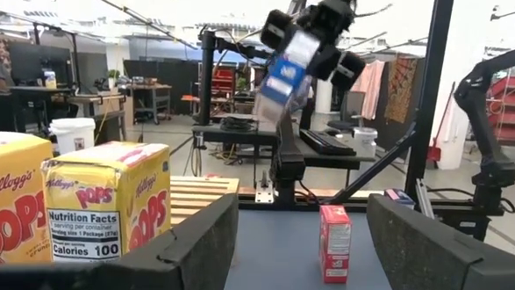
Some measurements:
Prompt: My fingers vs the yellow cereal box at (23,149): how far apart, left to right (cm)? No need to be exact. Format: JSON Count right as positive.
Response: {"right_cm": -17}

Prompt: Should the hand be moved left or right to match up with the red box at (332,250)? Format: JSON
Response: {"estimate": "right"}

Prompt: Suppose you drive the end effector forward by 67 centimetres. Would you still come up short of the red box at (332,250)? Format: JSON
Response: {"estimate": false}

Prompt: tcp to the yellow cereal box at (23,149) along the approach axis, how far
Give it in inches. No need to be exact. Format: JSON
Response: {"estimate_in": 3}

